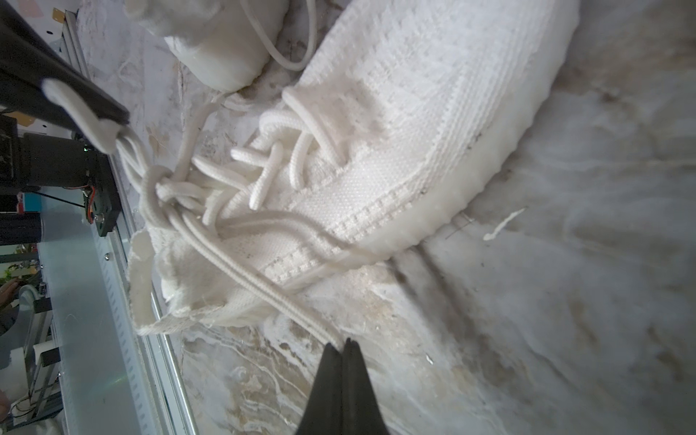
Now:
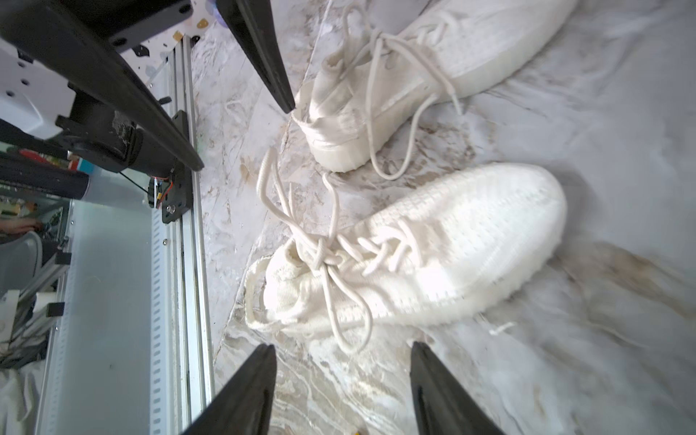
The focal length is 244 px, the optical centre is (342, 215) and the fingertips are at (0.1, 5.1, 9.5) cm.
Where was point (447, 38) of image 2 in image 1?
out of view
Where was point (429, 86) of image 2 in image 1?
out of view
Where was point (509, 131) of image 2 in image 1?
out of view
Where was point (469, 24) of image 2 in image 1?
out of view
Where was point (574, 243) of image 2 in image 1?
[605, 28]
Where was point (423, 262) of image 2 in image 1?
[344, 154]
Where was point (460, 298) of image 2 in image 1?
[417, 195]
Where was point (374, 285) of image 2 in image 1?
[289, 219]
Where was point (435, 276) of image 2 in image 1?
[370, 173]
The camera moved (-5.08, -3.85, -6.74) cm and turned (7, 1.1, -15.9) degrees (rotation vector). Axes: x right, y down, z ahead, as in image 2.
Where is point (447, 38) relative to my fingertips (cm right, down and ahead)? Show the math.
In image 1: out of view, so can't triangulate
Depth ≈ 18.3 cm
Right of the camera ≈ 7.9 cm
Down from the camera ≈ -12.4 cm
From the fingertips = (right, down, depth) - fingertips = (7.9, -12.4, 18.3) - (0.1, 5.1, 9.5) = (7.8, -17.5, 8.8) cm
Would closing now pinch that exact spot? no
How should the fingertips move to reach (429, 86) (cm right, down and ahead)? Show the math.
In image 1: out of view, so can't triangulate
Depth ≈ 19.1 cm
Right of the camera ≈ 6.8 cm
Down from the camera ≈ -9.4 cm
From the fingertips = (right, down, depth) - fingertips = (6.8, -9.4, 19.1) - (0.1, 5.1, 9.5) = (6.7, -14.5, 9.6) cm
Would closing now pinch that exact spot? no
